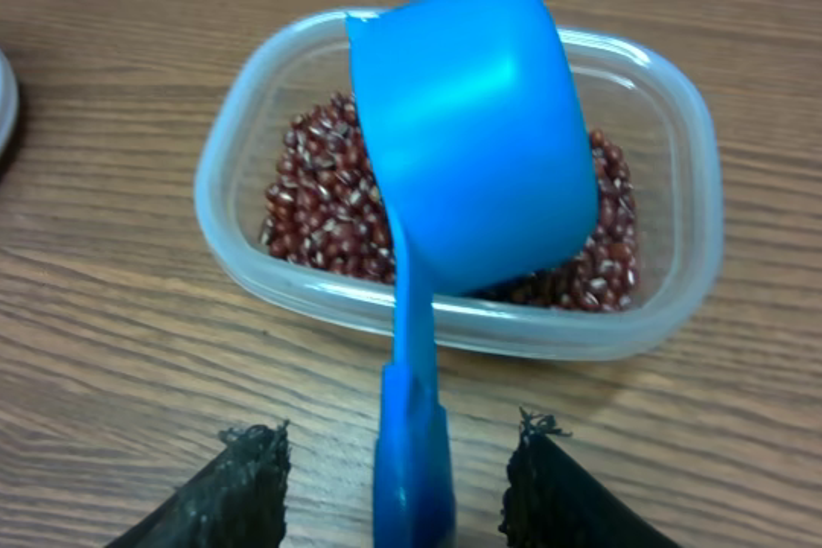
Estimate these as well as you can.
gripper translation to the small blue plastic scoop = 1.3 centimetres right, 6.5 centimetres up and 5.2 centimetres forward
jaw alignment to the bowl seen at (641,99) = 8.2 centimetres right and 5.5 centimetres up
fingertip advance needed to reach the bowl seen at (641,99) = 10.9 centimetres
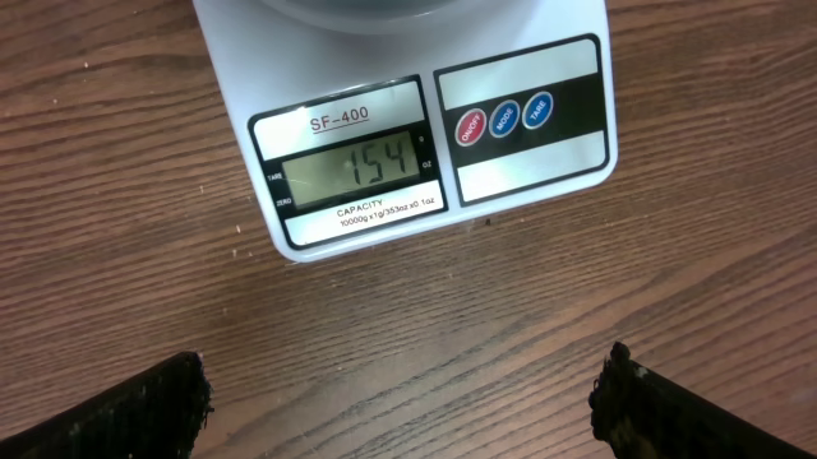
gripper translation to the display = 2.8 centimetres left, 2.1 centimetres up and 8.8 centimetres forward
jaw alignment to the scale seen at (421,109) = 0.5 centimetres right and 4.4 centimetres up
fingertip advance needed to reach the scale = 9.6 centimetres
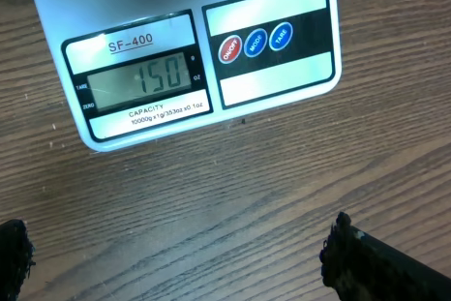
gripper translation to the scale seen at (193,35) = 0.5 centimetres right, 4.4 centimetres up and 9.6 centimetres forward
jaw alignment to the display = 1.8 centimetres left and 2.2 centimetres up
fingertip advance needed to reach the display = 8.9 centimetres
